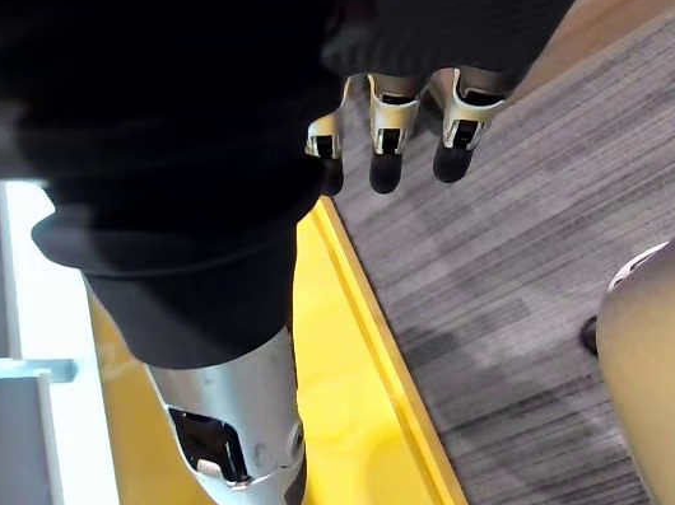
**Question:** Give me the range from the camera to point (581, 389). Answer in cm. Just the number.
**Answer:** 52.6

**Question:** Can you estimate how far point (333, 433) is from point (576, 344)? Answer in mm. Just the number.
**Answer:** 366

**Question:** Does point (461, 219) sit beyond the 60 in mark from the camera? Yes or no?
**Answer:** no

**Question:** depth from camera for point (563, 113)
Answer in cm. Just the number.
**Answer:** 62.5

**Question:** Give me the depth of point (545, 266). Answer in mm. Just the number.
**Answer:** 582

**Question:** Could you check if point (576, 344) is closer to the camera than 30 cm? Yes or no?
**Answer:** no

